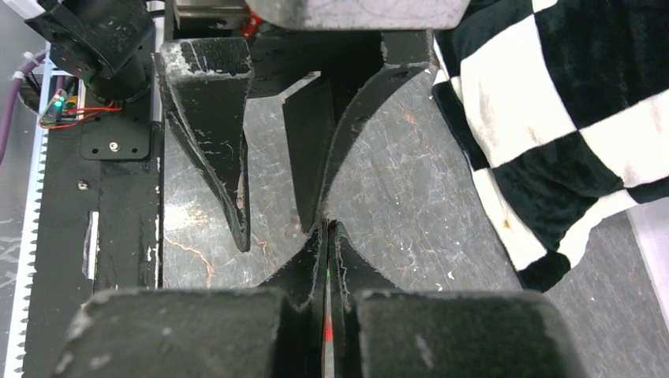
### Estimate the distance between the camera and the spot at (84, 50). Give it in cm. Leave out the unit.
28.9

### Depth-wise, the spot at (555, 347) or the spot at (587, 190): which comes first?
spot at (555, 347)

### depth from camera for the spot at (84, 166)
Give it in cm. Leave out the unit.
37.4

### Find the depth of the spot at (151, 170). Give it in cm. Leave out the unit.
39.4

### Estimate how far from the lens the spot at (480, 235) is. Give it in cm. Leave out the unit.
47.7

